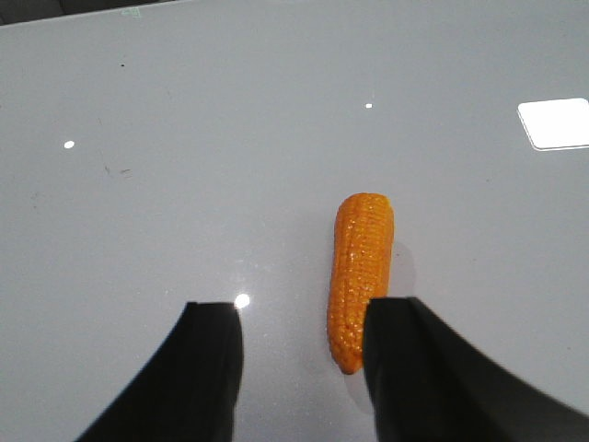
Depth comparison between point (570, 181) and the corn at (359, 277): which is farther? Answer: point (570, 181)
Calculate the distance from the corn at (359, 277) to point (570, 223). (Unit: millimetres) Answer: 181 millimetres
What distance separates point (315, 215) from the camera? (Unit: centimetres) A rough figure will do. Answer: 39 centimetres
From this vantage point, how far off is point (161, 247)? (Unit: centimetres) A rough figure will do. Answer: 40 centimetres
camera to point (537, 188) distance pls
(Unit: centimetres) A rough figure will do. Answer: 38 centimetres
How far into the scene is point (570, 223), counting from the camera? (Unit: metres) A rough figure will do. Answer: 0.35 metres
